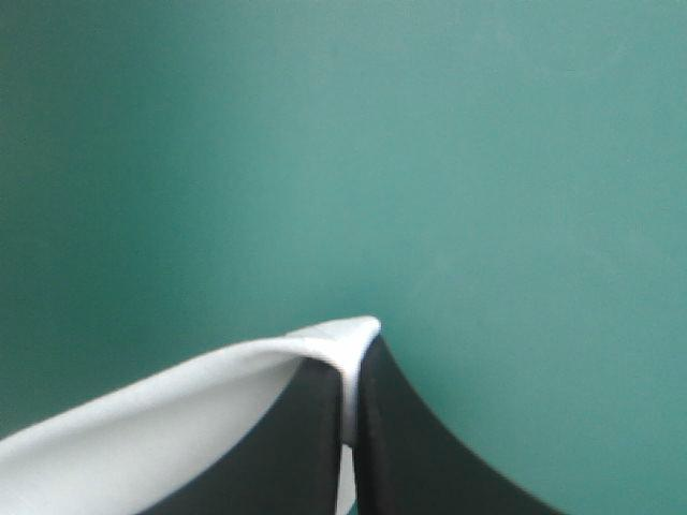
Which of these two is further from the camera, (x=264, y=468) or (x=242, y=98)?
(x=242, y=98)

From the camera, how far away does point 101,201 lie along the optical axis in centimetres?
23.7

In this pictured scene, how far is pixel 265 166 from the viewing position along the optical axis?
236 mm

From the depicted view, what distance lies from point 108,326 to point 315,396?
16.8 cm

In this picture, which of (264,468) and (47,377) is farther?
(47,377)

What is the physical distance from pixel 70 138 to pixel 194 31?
0.075 metres

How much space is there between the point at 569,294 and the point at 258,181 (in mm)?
141

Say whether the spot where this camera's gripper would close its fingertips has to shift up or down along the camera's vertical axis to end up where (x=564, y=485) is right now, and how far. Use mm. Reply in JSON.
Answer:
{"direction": "down", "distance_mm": 67}

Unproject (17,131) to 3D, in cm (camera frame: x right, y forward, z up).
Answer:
(-14.9, 24.5, 4.6)

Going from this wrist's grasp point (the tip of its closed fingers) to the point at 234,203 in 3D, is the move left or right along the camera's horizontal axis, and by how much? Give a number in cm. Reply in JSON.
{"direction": "left", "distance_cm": 4.9}

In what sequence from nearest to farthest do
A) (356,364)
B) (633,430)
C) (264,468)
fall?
1. (264,468)
2. (356,364)
3. (633,430)

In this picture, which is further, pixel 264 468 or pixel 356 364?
pixel 356 364

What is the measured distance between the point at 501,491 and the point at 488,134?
7.52 inches

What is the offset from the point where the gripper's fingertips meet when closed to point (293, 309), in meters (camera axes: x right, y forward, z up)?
(-0.022, 0.102, -0.001)

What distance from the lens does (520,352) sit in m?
0.218

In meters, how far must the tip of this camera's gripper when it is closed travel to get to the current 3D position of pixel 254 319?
0.110

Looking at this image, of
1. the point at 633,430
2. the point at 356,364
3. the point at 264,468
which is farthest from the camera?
the point at 633,430

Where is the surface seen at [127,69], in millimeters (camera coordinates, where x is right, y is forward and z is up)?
(-100, 248, 76)

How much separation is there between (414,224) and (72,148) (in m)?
0.158

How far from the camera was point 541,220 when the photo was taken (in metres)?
0.227

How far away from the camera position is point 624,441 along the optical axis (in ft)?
0.692

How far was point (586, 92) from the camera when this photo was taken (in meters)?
0.235

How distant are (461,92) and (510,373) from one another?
12.3cm

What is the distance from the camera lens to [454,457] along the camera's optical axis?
73 mm

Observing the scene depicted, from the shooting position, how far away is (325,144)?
236 millimetres

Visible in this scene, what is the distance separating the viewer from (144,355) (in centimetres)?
22.4

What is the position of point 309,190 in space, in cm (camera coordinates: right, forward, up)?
(-1.5, 23.3, 1.9)
